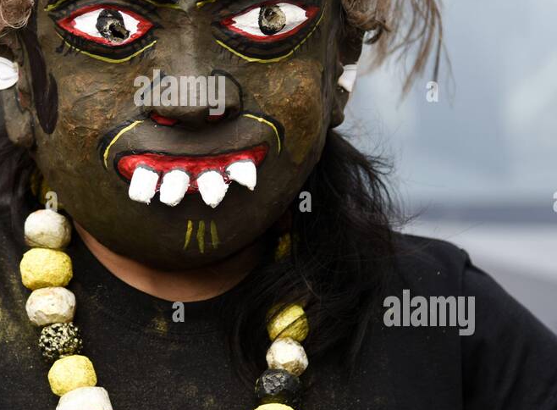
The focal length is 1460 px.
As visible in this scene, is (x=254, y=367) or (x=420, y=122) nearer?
(x=254, y=367)

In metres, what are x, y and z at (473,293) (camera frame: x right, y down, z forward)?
(0.31, 0.14, 2.34)

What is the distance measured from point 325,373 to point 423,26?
0.67 metres

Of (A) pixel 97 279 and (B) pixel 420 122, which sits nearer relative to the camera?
(A) pixel 97 279

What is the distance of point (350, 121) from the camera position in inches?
123

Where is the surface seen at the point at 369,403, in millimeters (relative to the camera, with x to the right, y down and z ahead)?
(136, 297, 2216)

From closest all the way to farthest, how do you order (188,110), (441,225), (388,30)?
(188,110)
(388,30)
(441,225)

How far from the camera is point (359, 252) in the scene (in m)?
2.34

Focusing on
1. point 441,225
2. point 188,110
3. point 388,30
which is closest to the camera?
point 188,110

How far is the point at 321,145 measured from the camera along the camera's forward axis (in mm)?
2213

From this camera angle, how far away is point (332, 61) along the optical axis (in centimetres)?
224

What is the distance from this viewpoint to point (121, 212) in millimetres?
2081

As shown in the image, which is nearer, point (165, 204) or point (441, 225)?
point (165, 204)

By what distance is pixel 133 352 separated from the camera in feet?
7.24

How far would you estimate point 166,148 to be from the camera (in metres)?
2.04

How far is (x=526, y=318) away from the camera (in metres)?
2.34

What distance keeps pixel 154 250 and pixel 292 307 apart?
10.6 inches

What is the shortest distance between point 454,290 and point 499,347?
0.11 metres

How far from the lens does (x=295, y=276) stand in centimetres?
228

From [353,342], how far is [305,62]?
0.44 meters

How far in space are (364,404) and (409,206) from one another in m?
1.11

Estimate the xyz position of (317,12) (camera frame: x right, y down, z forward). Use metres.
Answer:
(0.06, -0.29, 2.16)

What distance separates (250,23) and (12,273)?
56 cm
